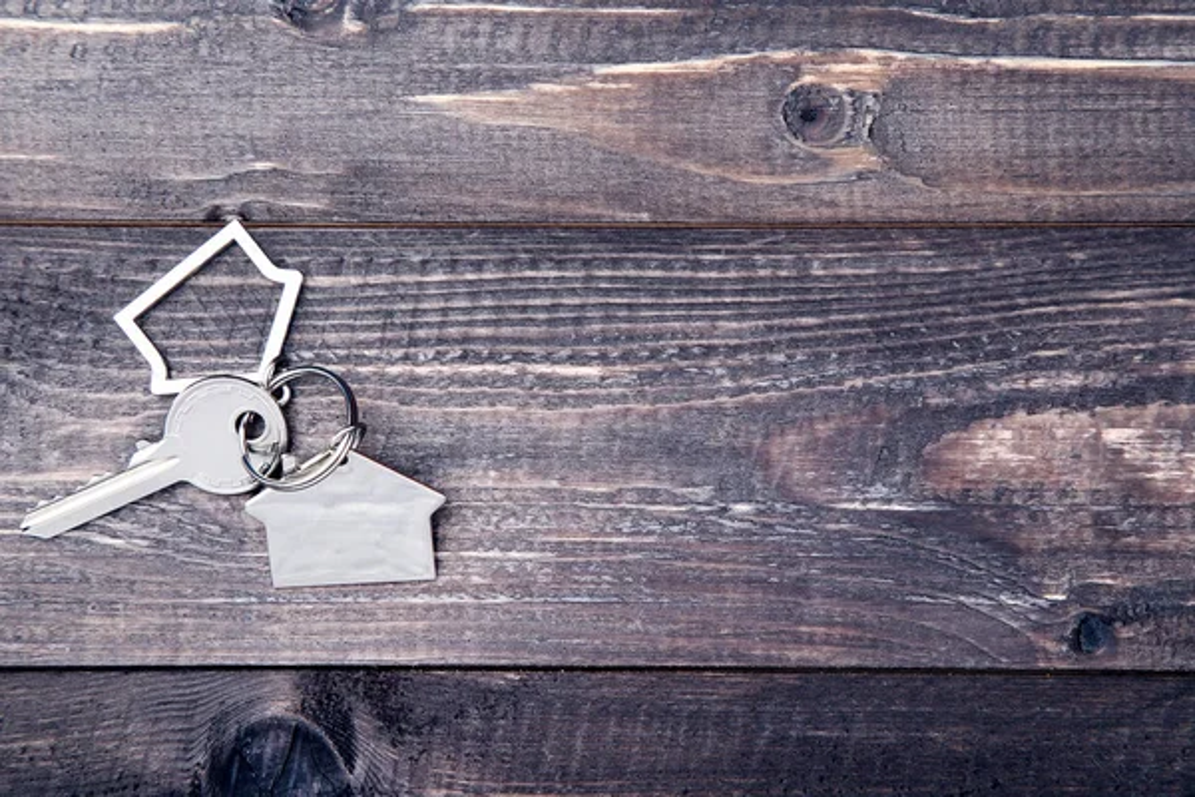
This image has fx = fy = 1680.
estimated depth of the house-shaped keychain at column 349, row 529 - 32.3 centimeters
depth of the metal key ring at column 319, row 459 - 32.2 centimeters
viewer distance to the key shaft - 32.2 centimeters
